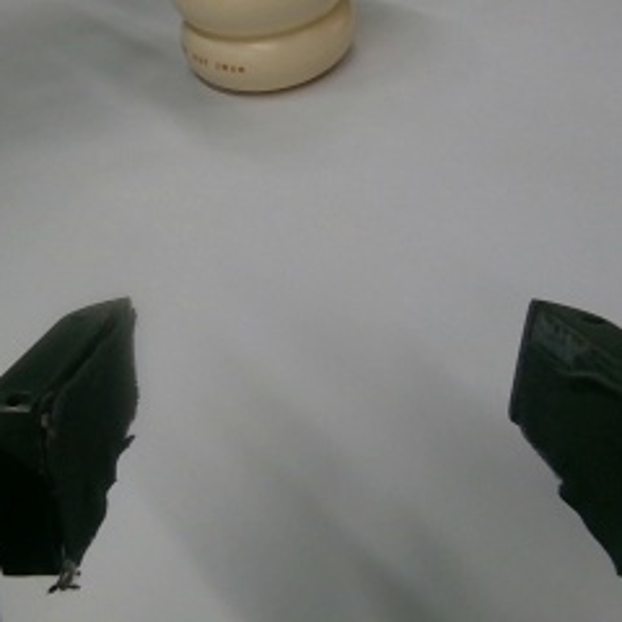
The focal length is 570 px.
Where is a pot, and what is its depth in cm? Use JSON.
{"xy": [265, 45], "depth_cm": 29.4}
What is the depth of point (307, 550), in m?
0.168
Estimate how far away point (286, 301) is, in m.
0.227
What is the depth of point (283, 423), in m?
0.195
